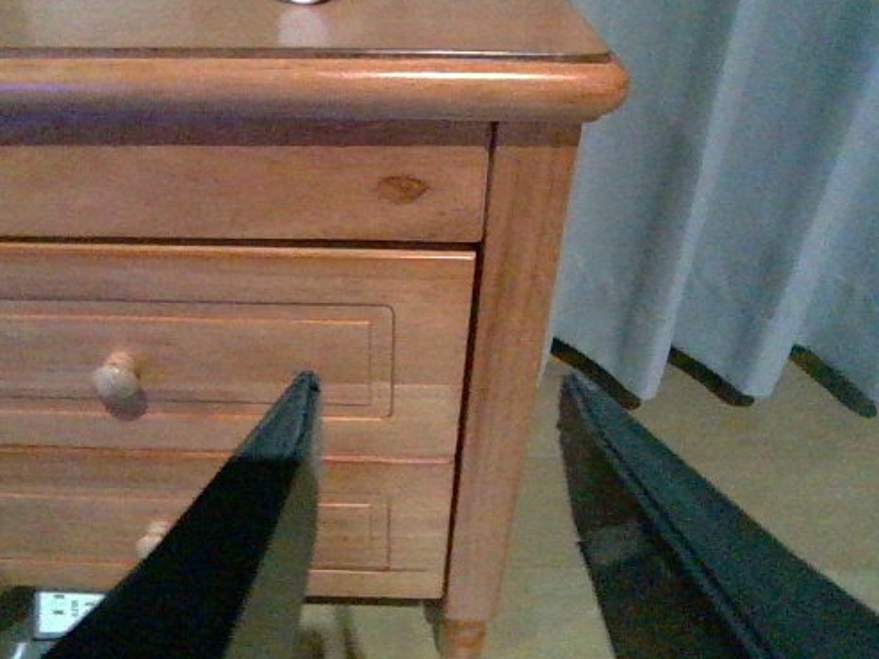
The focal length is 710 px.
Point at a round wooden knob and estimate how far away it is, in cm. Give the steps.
Position in the image: (115, 382)
Edges: (109, 356), (120, 399)
Apparent size = sqrt((120 - 109)**2 + (399 - 356)**2) = 44 px
True size ~ 2.5 cm
Depth = focal length * true size / apparent size = 710 * 2.5 / 44 = 40.3 cm
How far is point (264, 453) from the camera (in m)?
0.082
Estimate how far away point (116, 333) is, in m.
0.375
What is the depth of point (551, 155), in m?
0.315
